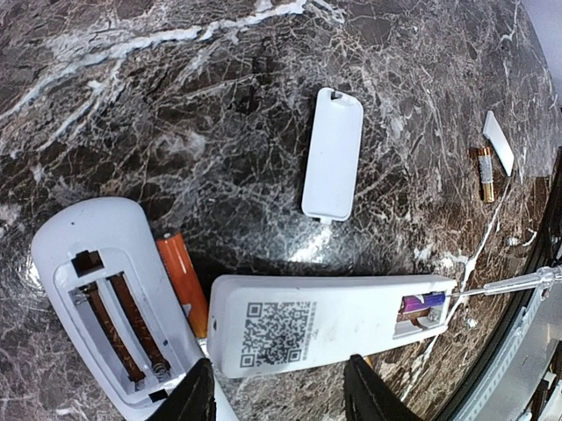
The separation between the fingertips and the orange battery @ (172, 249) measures two inches.
